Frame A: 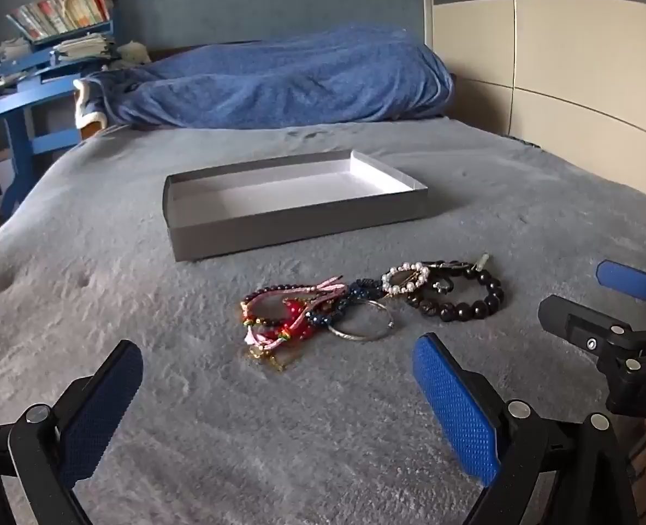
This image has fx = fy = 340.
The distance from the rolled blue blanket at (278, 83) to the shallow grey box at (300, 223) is 91.0 cm.
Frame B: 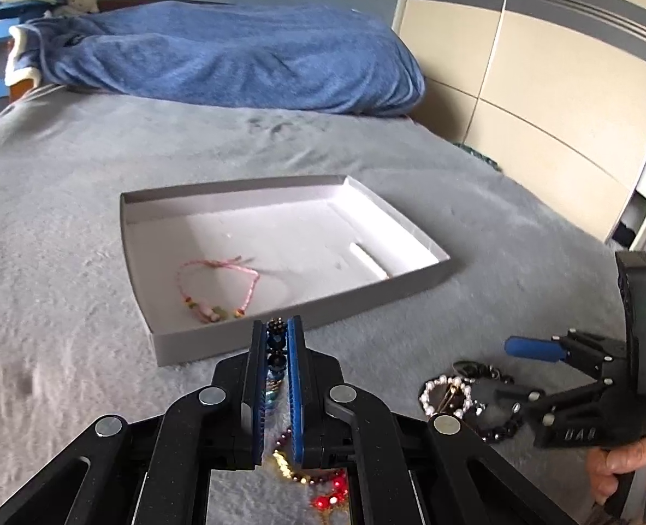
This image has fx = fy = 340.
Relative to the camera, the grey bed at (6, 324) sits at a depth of 16.5 cm.
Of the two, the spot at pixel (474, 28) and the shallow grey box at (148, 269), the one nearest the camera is the shallow grey box at (148, 269).
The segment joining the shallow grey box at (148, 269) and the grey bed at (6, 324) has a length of 13.5 cm.
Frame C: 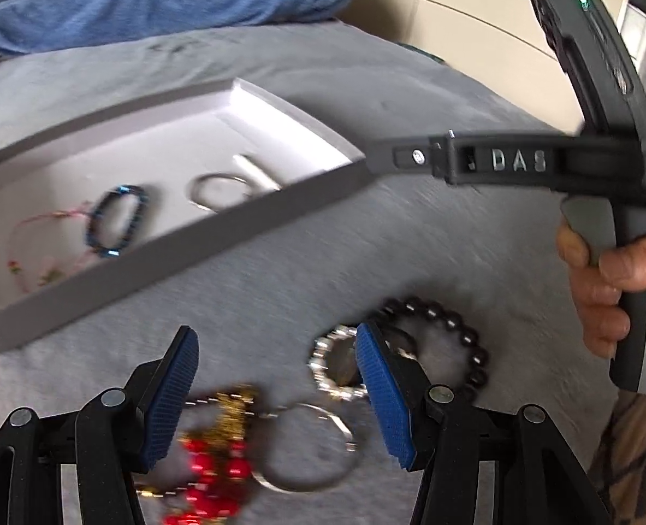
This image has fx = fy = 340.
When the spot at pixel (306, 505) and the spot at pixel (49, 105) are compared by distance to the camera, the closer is the spot at pixel (306, 505).
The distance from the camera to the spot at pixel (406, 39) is 131.1 cm.
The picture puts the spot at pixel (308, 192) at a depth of 22.6 cm.
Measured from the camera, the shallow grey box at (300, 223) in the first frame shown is 32.3 cm away.
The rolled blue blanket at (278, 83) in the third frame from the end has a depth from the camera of 102.4 cm.
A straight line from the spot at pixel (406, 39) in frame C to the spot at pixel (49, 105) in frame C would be 153.0 cm long.
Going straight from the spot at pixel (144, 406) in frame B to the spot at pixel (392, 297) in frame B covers 22.5 cm.
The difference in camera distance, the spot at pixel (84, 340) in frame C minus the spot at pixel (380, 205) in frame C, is -12.8 cm.
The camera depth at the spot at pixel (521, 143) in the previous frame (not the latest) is 125.9 cm.
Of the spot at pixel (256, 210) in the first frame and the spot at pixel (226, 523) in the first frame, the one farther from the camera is the spot at pixel (256, 210) in the first frame.
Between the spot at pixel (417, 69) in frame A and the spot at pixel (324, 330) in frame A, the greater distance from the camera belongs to the spot at pixel (417, 69) in frame A.
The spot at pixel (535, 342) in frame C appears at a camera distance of 20.3 cm.
